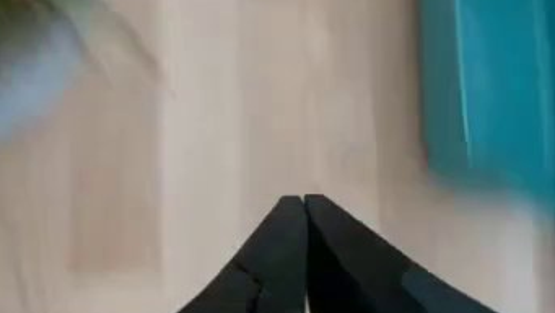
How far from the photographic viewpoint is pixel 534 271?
39.8 cm

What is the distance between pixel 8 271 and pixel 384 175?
228 mm

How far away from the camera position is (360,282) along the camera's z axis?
0.07 metres

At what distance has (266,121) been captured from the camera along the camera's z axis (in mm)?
317

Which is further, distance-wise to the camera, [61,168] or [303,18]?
[303,18]

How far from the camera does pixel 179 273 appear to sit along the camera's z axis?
0.29 m

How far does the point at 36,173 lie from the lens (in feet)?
0.86

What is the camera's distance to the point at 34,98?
26.2 centimetres

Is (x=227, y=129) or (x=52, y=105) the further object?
(x=227, y=129)

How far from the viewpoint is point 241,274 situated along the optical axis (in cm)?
7.0

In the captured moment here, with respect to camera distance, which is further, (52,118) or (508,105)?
(508,105)

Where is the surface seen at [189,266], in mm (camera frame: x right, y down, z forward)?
(-49, 60, 292)

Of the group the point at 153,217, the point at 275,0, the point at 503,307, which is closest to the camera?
the point at 153,217

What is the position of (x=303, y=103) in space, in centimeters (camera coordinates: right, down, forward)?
(1.6, -3.3, 32.8)

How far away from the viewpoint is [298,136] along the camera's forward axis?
32.5 centimetres

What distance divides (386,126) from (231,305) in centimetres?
30.2

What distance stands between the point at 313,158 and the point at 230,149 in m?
0.06

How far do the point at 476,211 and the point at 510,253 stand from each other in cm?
4.2

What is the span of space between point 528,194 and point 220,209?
6.93 inches

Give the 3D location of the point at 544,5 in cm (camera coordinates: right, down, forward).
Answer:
(20.0, -11.4, 39.9)

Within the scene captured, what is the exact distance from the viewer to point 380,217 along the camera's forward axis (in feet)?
1.14

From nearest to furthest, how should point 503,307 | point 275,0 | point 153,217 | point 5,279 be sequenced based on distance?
point 5,279, point 153,217, point 275,0, point 503,307

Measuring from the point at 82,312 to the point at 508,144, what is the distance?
0.31 metres
